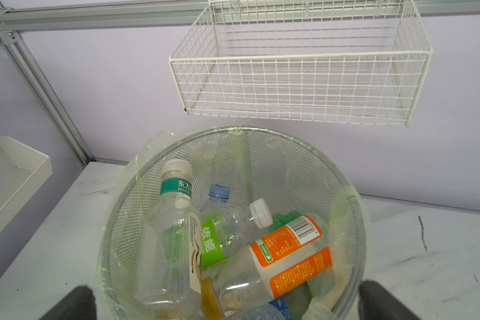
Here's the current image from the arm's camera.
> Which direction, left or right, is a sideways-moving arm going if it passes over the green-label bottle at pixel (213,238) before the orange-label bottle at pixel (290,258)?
Right.
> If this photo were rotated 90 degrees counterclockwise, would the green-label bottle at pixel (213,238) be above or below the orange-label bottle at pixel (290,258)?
Below.
